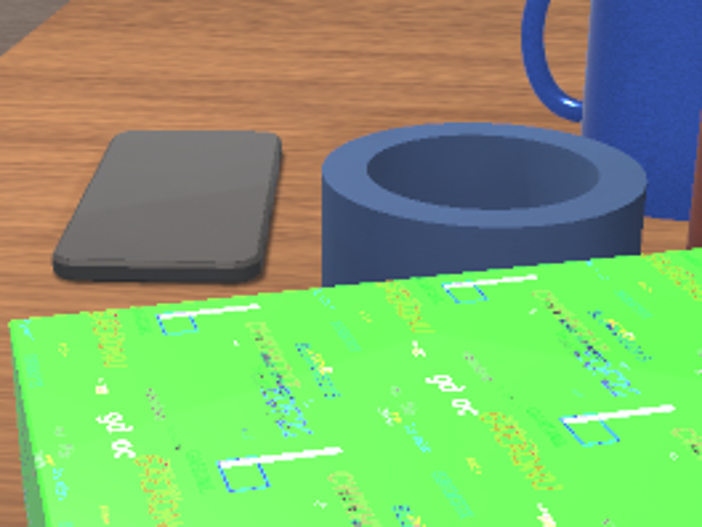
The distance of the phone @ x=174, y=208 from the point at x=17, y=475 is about 7.4 inches.
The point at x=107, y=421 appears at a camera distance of 12.6 inches.
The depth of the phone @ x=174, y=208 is 22.5 inches.
